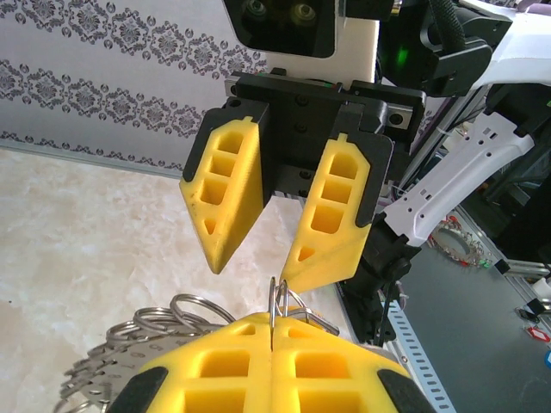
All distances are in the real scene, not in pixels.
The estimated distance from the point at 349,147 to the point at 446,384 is 52.6 cm.
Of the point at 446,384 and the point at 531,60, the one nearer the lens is the point at 531,60.
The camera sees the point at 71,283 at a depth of 41.6 cm.
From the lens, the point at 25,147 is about 59.0 cm away.
